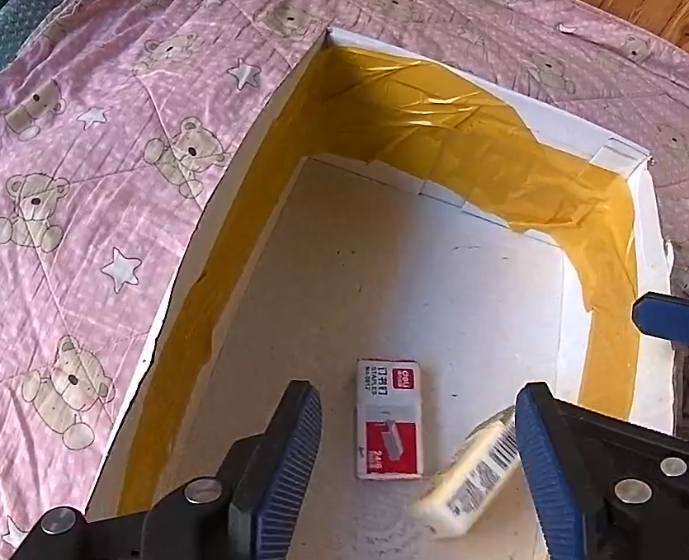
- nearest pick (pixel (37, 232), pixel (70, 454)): Pixel (70, 454)
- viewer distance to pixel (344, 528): 25.6cm
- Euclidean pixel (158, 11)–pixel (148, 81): 12.4cm
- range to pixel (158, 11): 42.5cm
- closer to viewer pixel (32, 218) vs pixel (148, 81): Pixel (32, 218)
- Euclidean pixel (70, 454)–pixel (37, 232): 14.7cm
